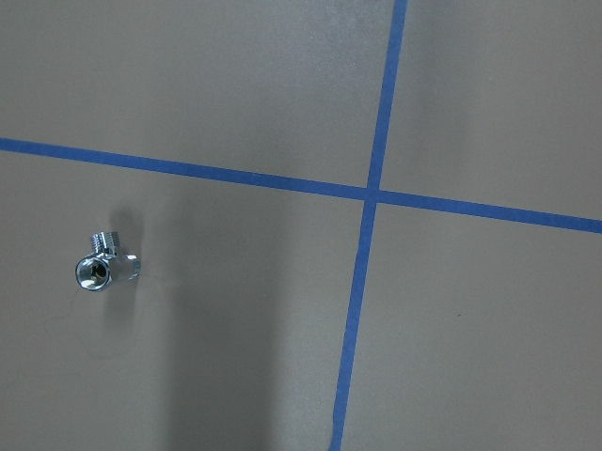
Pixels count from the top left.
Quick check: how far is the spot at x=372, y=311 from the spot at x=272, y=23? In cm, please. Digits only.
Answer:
24.6
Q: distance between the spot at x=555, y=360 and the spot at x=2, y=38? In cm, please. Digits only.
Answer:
52.1
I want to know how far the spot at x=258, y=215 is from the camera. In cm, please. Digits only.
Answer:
35.1
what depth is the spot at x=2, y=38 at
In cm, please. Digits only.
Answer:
35.7
